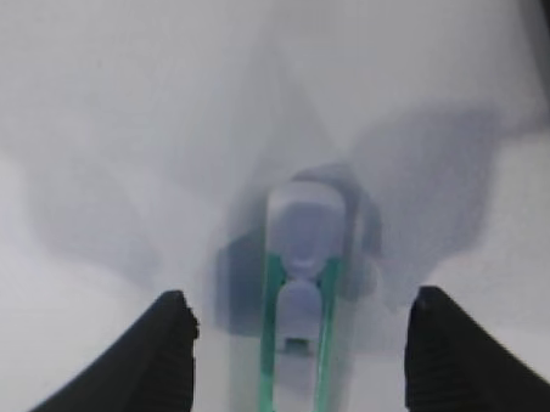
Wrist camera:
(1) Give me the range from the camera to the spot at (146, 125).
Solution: 4.7 inches.
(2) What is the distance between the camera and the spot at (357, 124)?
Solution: 4.6 inches.
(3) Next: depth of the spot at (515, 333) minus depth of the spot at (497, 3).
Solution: 1.0 inches.
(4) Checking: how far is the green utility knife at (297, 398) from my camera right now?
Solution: 5.0 inches.
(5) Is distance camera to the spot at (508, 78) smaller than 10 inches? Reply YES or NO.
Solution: YES.
